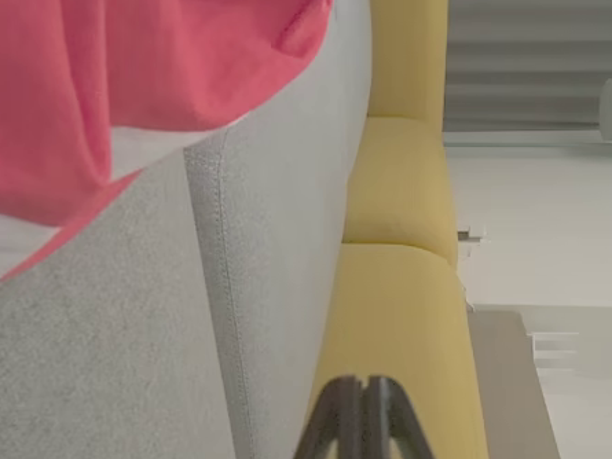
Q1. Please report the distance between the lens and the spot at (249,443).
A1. about 77.8cm

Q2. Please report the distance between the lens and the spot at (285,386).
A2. about 85.8cm

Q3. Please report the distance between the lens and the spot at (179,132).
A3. about 19.1cm

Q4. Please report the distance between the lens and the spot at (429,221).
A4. about 193.2cm

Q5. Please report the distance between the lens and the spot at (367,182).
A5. about 216.9cm

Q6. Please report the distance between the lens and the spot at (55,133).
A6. about 13.0cm

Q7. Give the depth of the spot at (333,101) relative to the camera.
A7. about 139.5cm

